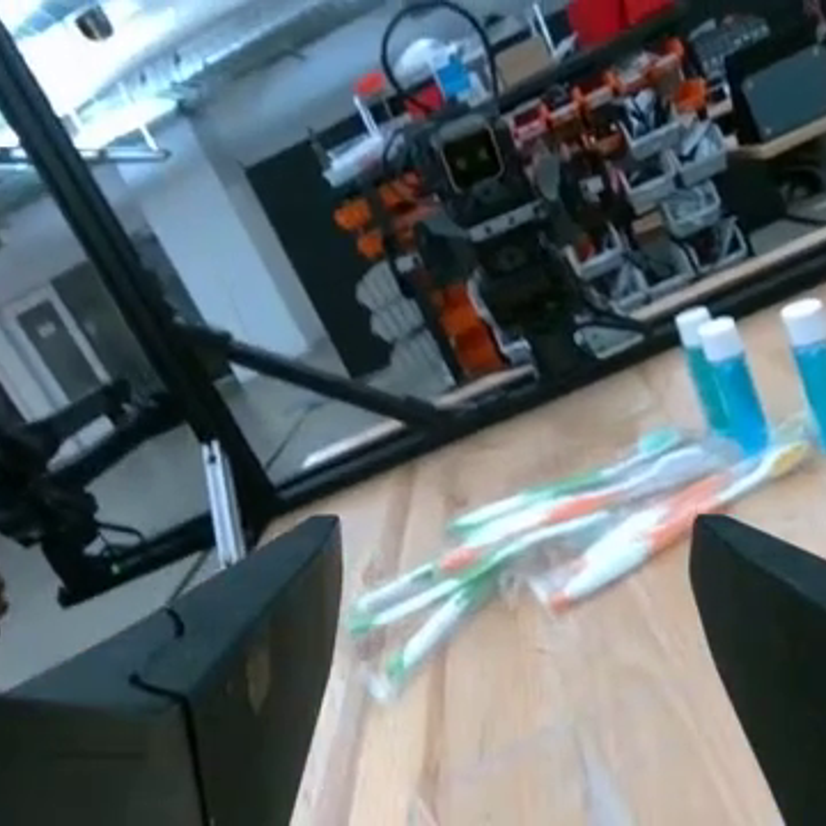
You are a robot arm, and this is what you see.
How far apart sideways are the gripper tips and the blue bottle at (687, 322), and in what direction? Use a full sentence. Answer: The sideways correction needed to align the end effector with the blue bottle at (687, 322) is 149 mm right.
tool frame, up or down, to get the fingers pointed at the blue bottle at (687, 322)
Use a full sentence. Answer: In the gripper frame, the vertical direction toward the blue bottle at (687, 322) is down.
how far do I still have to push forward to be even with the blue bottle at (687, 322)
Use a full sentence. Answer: Ignoring sideways offset, the blue bottle at (687, 322) is ahead of the fingertips along the gripper's axis by 384 mm.
